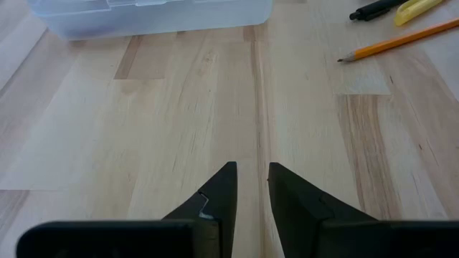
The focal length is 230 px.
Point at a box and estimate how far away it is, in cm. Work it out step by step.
Pixel: (150, 17)
Edges: (41, 20), (266, 20)
Span in the image = 266 - 41 = 225 px
Real span ≈ 20.3 cm
Distance from the camera = focal length * real span / span in the image = 230 * 20.3 / 225 = 20.8 cm
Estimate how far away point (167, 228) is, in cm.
3.5
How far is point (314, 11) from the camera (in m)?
0.236
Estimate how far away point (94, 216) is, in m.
0.136
